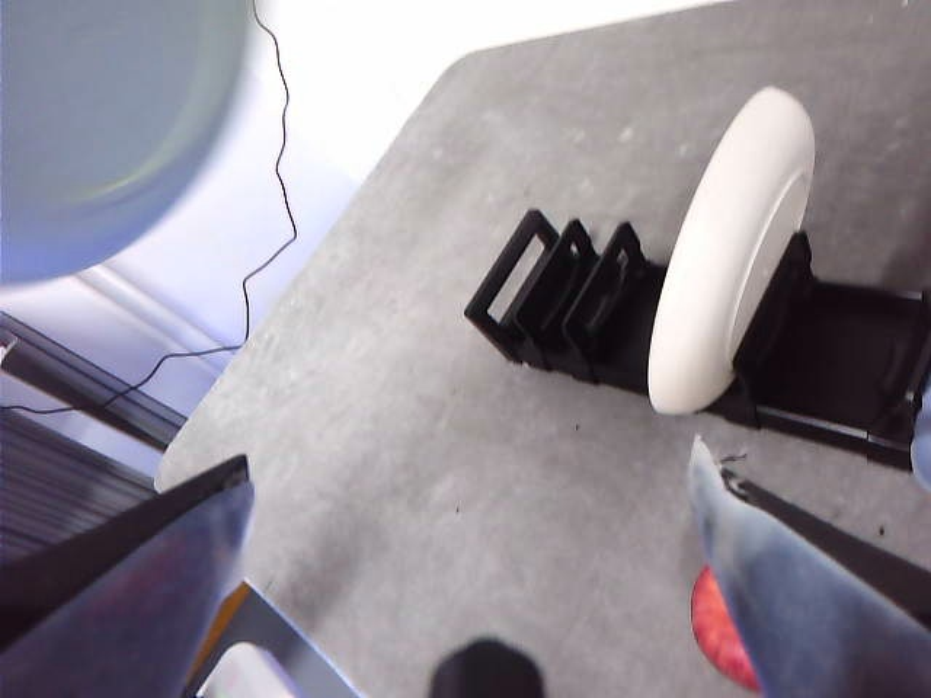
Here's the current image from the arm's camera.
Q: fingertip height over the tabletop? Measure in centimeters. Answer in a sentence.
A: The fingertips are 31.4 cm off the tabletop.
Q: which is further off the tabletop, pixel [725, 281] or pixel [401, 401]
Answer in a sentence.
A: The one that's higher is pixel [725, 281].
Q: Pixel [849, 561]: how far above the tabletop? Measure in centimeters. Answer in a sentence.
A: Measured up from the tabletop, pixel [849, 561] is at 32.9 cm.
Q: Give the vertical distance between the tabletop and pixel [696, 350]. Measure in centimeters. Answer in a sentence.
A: Measured up from the tabletop, pixel [696, 350] is at 13.3 cm.
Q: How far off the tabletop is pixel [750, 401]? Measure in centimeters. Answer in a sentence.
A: Measured up from the tabletop, pixel [750, 401] is at 3.1 cm.
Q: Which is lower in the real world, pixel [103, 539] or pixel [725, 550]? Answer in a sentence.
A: Of pixel [103, 539] and pixel [725, 550], pixel [725, 550] is lower.
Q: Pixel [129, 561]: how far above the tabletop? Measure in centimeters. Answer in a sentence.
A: Relative to the tabletop, the height of pixel [129, 561] is 37.4 cm.
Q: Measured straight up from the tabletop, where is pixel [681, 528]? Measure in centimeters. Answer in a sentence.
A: Pixel [681, 528] is 0.0 cm above the tabletop.
